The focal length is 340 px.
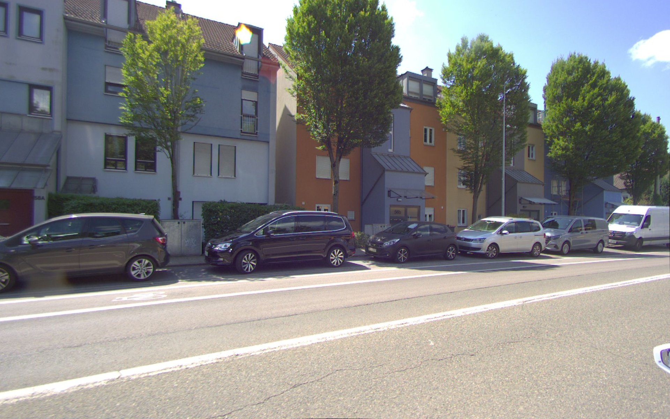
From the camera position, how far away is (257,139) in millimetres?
17556

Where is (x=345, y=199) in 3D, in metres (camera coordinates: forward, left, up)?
(20.83, -0.50, 0.71)

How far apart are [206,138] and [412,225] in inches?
412

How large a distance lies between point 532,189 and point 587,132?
241 inches

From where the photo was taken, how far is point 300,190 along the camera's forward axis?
1946 cm

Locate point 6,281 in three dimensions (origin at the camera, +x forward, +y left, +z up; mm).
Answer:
(7205, 6937, -1394)

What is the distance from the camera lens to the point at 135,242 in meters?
8.35

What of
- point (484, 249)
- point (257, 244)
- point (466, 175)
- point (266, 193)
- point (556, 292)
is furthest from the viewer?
point (466, 175)

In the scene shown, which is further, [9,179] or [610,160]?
[610,160]

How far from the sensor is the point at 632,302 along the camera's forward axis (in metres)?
6.03

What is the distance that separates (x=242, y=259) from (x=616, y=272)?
10.1 metres

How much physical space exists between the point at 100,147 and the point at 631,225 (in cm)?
2854

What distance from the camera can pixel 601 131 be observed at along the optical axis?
23.9m

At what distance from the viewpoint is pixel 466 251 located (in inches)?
611

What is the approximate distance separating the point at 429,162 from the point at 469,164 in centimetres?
276

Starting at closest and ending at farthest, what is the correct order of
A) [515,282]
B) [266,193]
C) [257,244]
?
[515,282]
[257,244]
[266,193]

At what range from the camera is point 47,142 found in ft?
40.6

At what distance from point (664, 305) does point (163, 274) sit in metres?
10.5

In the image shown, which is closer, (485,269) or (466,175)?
(485,269)

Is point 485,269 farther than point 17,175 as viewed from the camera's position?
No

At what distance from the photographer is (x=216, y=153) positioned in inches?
657

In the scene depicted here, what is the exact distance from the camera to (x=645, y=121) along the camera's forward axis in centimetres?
3092

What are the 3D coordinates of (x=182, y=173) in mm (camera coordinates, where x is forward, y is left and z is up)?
(15979, 7216, 1710)
